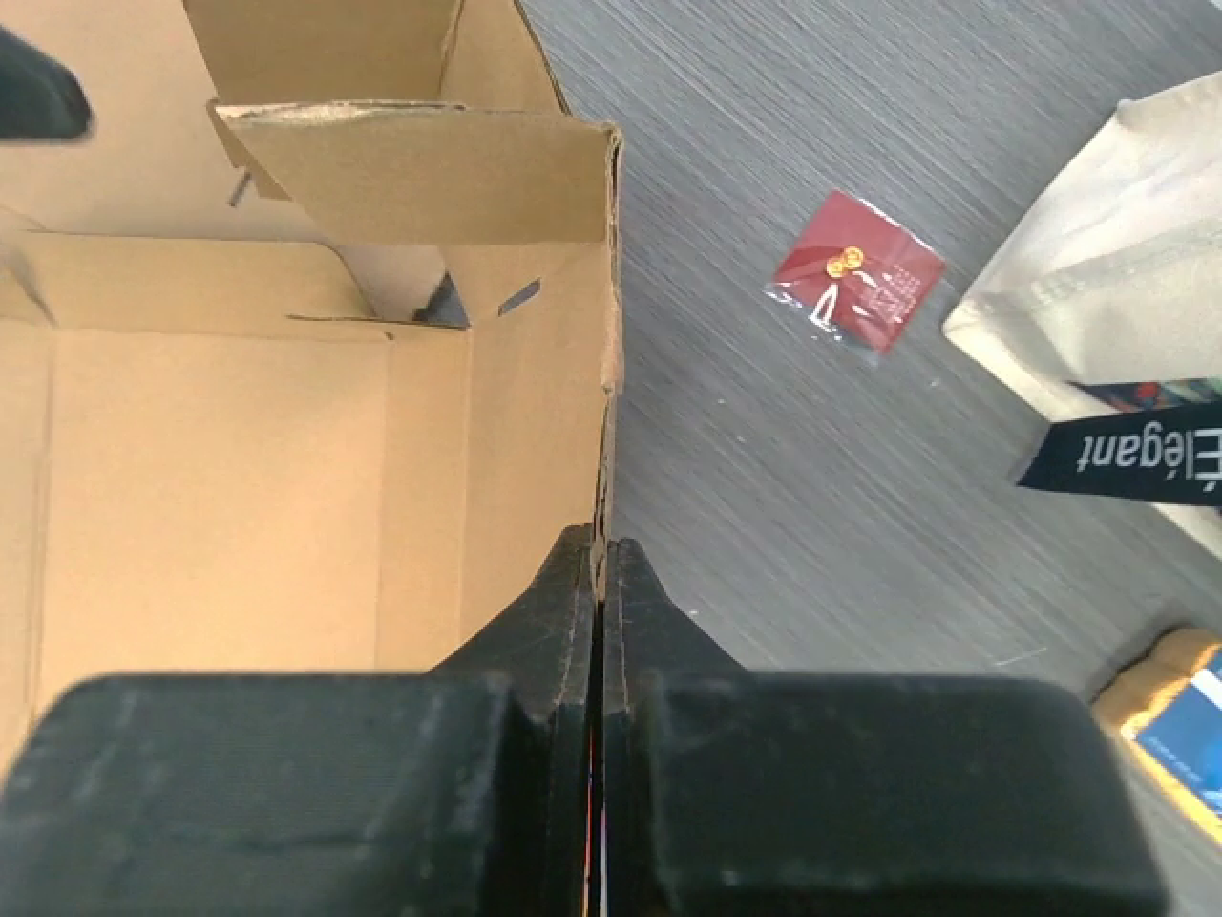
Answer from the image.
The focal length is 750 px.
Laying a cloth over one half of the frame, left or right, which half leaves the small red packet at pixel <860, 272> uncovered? Left.
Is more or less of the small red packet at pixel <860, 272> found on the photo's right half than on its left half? More.
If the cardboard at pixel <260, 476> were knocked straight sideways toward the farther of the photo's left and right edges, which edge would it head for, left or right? Right.
